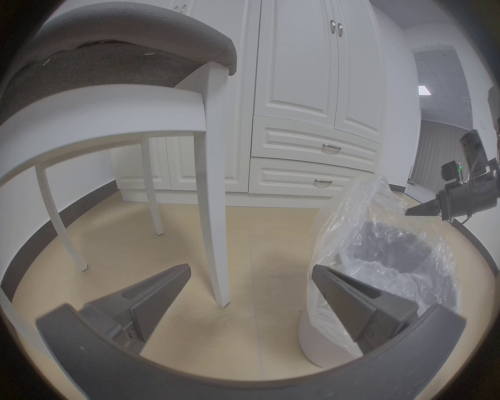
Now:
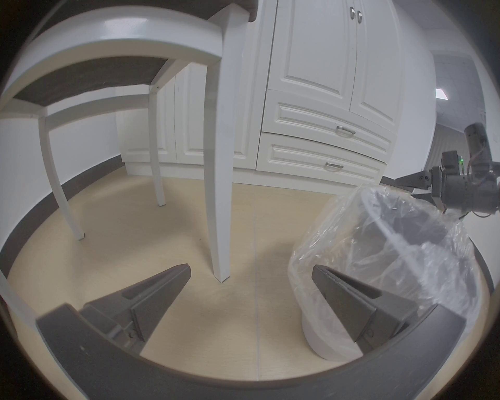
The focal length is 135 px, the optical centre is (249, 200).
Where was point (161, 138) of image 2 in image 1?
[154, 166]
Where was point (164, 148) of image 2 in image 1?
[159, 175]
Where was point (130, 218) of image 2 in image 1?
[130, 248]
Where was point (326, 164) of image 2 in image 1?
[315, 181]
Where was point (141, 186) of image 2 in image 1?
[138, 214]
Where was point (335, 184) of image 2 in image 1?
[325, 199]
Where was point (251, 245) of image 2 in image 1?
[249, 269]
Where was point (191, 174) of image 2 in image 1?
[186, 200]
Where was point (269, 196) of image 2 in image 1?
[263, 217]
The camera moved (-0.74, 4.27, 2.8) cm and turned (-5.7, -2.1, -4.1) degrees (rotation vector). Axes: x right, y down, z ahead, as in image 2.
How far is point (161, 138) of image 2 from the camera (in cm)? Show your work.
Same point in image 1: (154, 166)
Lens distortion: too large to triangulate
Depth by eye ~ 55.9 cm
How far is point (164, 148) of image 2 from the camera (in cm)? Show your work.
Same point in image 1: (159, 175)
Lens distortion: too large to triangulate
Depth by eye ~ 58.4 cm
